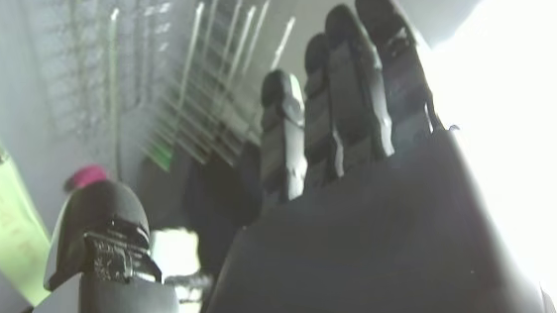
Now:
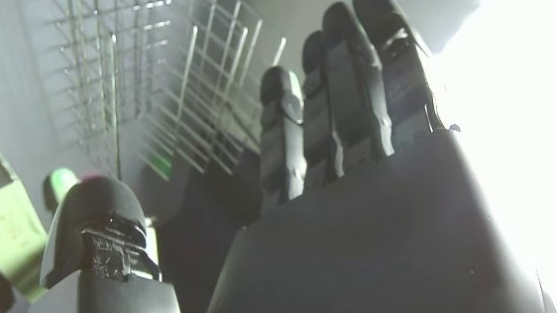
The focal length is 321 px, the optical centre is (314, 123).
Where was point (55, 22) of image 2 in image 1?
[53, 1]
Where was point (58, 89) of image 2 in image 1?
[56, 75]
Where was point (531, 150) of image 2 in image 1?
[541, 138]
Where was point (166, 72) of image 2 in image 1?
[167, 59]
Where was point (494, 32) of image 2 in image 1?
[507, 16]
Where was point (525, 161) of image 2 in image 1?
[534, 150]
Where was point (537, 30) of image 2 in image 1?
[552, 14]
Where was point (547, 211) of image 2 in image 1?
[554, 200]
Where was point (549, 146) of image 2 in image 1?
out of view
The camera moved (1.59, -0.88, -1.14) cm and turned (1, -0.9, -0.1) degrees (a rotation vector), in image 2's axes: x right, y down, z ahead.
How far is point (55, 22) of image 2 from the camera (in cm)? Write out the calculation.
In image 1: (53, 1)
Lens distortion: small
Without the rotation = (53, 1) rotated by (-1, 0.9, 0.1) degrees = (63, 8)
Shift in y = 8 - 22 = -14 px
Pixels from centre = 8 - 123 = -115 px
Depth = (focal length * move down - pixels from centre * move ahead) / shift = (321 * (-0.88) - (-115) * (-1.14)) / (-14) = (-282.48 - 131.1) / (-14) = -413.58 / (-14) = 29.5 cm
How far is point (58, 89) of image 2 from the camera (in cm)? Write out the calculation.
In image 1: (56, 75)
Lens distortion: small
Without the rotation = (56, 75) rotated by (-1, 0.9, 0.1) degrees = (65, 81)
Shift in y = 81 - 89 = -8 px, too small to triangulate
Estimated depth: about 35.1 cm
